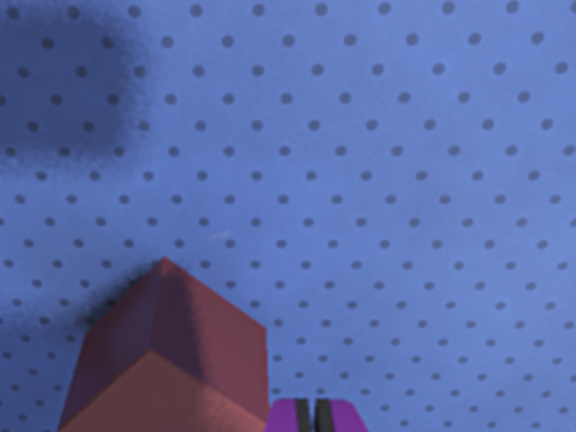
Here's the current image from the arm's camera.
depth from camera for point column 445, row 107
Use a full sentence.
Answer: Measured from the camera, point column 445, row 107 is 7.0 in away.
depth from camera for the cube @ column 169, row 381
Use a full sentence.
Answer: Measured from the camera, the cube @ column 169, row 381 is 6.6 in away.
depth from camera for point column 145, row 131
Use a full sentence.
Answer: Measured from the camera, point column 145, row 131 is 7.0 in away.
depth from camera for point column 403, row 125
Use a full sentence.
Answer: Measured from the camera, point column 403, row 125 is 7.1 in away.
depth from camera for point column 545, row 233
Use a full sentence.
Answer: Measured from the camera, point column 545, row 233 is 7.9 in away.
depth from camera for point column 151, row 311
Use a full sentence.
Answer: Measured from the camera, point column 151, row 311 is 7.0 in away.
